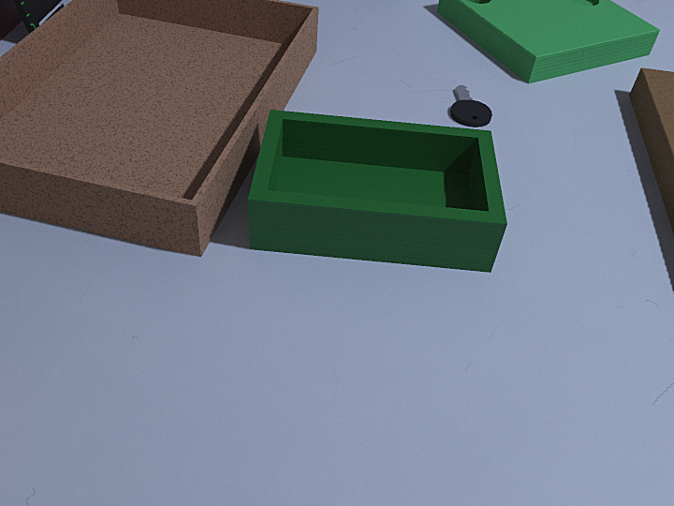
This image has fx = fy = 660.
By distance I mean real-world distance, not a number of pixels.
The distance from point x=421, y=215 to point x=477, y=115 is 0.14 m.
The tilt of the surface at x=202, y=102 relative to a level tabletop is 0 deg.
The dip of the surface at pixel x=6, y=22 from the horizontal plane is 90 deg.
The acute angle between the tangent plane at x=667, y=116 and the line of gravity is 90 deg.
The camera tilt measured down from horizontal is 45 deg.
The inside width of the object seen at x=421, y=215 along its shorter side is 0.06 m.
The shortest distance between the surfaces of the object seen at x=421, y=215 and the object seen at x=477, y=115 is 0.05 m.
